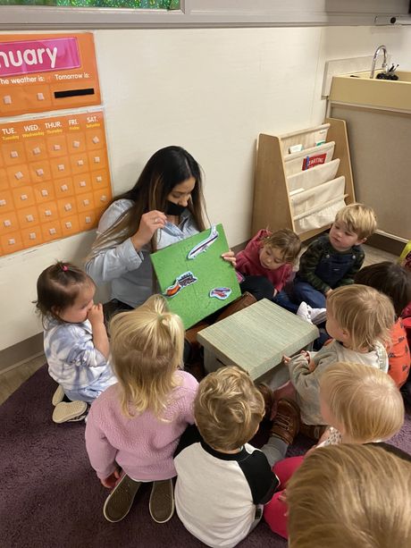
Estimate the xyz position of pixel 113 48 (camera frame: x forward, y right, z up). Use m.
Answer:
(1.41, -0.32, 0.80)

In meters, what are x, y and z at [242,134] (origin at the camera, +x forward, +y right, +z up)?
(2.06, 0.19, 0.72)

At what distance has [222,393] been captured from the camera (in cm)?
89

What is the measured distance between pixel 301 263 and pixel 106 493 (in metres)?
1.33

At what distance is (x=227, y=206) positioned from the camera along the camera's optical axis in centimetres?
218

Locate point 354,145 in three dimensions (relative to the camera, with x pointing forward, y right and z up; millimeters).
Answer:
(2535, 945, 817)

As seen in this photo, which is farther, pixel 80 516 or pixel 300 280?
pixel 300 280

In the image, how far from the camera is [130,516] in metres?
1.16

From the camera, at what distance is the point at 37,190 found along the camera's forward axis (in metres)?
1.40

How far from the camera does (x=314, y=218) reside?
2414 millimetres

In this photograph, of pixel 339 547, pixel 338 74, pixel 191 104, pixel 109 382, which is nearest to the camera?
pixel 339 547

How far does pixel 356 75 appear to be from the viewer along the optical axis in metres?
2.51

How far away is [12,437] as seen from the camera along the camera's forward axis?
138cm

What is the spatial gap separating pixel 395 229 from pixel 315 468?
7.59 ft

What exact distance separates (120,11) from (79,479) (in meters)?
1.57

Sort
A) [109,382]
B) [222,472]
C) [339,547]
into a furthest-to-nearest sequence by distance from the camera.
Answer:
[109,382] → [222,472] → [339,547]

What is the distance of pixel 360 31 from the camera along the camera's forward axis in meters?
2.42

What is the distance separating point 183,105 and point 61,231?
2.48 feet

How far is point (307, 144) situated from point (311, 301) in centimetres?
105

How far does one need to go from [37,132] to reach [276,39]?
4.33ft

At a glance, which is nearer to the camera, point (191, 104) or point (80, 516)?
point (80, 516)

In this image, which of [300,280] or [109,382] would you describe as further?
[300,280]

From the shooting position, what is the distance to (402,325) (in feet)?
5.01
